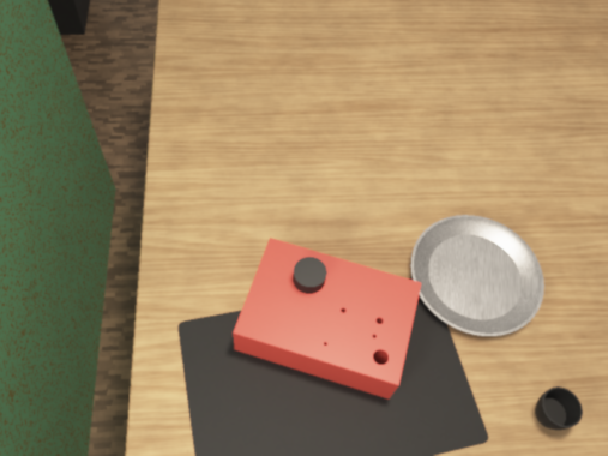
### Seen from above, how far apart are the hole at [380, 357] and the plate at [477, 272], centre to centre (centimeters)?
20.7 cm.

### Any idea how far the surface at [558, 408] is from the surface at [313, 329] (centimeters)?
32.4 cm.

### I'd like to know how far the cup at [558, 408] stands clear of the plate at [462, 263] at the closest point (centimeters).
8.4 cm.

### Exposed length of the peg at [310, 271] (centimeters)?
2.1 cm.

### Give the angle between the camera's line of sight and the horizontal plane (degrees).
59°.

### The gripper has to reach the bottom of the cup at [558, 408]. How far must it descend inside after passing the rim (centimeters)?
3.1 cm.

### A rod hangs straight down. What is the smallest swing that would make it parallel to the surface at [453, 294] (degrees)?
90°.

